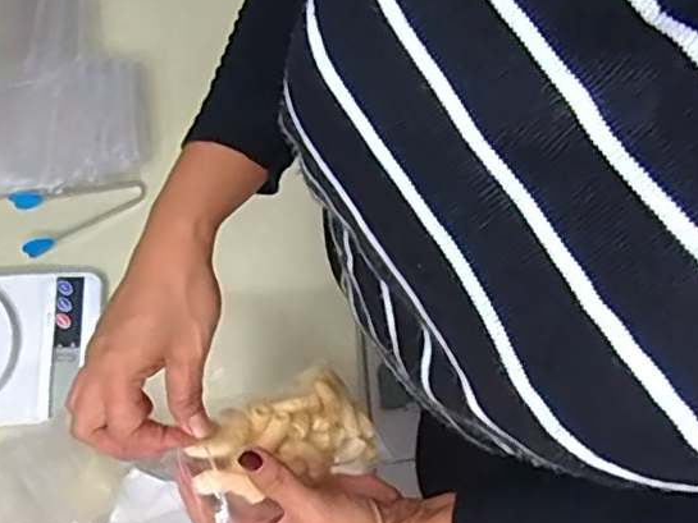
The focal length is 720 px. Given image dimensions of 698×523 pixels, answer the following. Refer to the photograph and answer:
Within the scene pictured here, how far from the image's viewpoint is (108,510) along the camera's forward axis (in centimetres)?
57.7

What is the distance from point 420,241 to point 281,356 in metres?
0.373

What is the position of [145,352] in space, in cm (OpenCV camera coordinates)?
(-11.0, 4.9, 39.6)

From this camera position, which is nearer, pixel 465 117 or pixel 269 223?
pixel 465 117

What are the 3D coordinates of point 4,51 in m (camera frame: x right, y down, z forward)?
(-0.325, -0.198, 0.695)

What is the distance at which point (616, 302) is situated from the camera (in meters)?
0.224

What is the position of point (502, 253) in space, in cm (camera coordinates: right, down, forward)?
(5.4, -0.3, 25.0)

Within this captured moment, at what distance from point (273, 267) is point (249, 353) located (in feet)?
0.254

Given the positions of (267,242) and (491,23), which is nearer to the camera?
(491,23)

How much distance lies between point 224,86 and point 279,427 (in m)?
0.216

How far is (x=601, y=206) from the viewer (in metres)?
0.221

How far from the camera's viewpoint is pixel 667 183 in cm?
20.3

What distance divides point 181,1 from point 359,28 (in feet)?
1.653

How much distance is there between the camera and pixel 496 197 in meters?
0.248

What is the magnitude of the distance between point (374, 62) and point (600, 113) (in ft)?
0.291

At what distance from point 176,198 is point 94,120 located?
0.283 meters

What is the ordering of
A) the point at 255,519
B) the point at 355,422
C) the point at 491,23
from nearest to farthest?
the point at 491,23 < the point at 255,519 < the point at 355,422

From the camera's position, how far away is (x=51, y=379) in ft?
2.041

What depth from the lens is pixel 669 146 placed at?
0.201m

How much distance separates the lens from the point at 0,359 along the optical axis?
61.7 cm

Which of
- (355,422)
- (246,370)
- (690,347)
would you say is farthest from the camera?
(246,370)

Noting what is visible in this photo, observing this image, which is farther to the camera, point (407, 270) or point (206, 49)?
point (206, 49)

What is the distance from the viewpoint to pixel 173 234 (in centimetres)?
40.2
